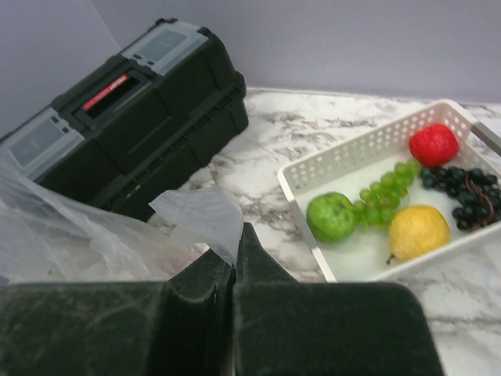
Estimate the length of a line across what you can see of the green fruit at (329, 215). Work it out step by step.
Real span ≈ 6.7 cm
Edge pixels: (323, 195), (338, 240)
Span in the image = √((338 − 323)² + (240 − 195)²) = 47 px
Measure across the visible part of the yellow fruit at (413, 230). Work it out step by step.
Real span ≈ 7.5 cm
Edge pixels: (389, 241), (445, 218)
Span in the image = √((445 − 389)² + (241 − 218)²) = 61 px
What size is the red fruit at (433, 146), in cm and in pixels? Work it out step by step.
Real span ≈ 6.1 cm
Edge pixels: (424, 128), (442, 163)
Span in the image = √((442 − 424)² + (163 − 128)²) = 39 px
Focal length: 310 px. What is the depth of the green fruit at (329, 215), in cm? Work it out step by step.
Distance from the camera = focal length × real span ÷ span in the image = 310 × 6.7 ÷ 47 = 44.2 cm
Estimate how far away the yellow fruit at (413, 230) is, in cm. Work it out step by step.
Distance from the camera = focal length × real span ÷ span in the image = 310 × 7.5 ÷ 61 = 38.1 cm
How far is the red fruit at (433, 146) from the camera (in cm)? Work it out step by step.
Distance from the camera = focal length × real span ÷ span in the image = 310 × 6.1 ÷ 39 = 48.5 cm
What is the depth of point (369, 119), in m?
0.595
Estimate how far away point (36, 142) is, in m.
0.461
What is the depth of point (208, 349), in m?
0.058
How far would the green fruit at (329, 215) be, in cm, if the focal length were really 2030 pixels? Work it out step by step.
Distance from the camera = focal length × real span ÷ span in the image = 2030 × 6.7 ÷ 47 = 289.4 cm
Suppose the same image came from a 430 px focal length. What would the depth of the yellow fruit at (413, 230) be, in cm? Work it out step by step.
Distance from the camera = focal length × real span ÷ span in the image = 430 × 7.5 ÷ 61 = 52.9 cm
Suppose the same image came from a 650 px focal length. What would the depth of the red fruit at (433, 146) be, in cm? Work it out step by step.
Distance from the camera = focal length × real span ÷ span in the image = 650 × 6.1 ÷ 39 = 101.7 cm
